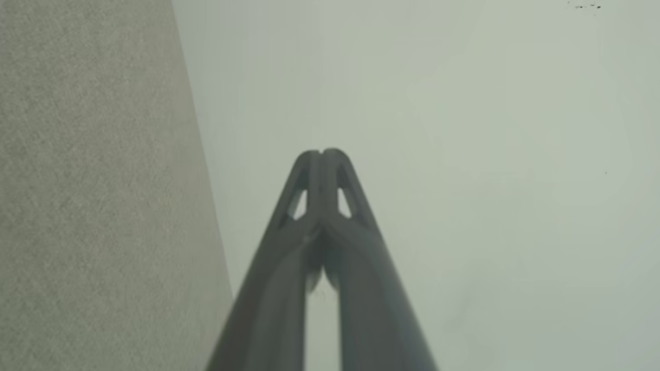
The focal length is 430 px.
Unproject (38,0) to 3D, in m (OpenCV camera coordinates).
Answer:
(-0.137, -0.086, 0.186)

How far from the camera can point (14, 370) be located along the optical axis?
0.633 feet

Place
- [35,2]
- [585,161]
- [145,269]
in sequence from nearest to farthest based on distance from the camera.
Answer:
[35,2] → [145,269] → [585,161]

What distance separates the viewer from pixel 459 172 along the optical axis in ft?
2.406

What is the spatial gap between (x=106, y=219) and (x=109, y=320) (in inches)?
2.44

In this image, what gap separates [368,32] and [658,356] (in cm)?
100.0

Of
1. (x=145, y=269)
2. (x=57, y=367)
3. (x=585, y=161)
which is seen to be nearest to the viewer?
(x=57, y=367)

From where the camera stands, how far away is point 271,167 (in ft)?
2.406

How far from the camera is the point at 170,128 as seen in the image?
13.55 inches

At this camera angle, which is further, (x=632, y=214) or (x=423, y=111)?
(x=632, y=214)

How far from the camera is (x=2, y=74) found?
17.0cm

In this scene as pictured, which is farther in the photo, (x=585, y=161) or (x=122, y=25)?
(x=585, y=161)

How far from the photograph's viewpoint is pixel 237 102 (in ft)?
2.127

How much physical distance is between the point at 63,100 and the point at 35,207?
0.179ft

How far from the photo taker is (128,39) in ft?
0.890

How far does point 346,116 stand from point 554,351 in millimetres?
728

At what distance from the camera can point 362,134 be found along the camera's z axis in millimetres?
686

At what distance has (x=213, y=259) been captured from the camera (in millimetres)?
472

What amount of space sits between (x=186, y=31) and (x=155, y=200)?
13.51 inches

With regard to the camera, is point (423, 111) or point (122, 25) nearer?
point (122, 25)

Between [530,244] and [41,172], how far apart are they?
2.748 ft

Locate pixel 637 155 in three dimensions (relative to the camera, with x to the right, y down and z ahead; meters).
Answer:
(0.524, -0.049, 0.699)

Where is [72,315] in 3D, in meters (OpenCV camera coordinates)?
(-0.135, 0.068, 0.229)
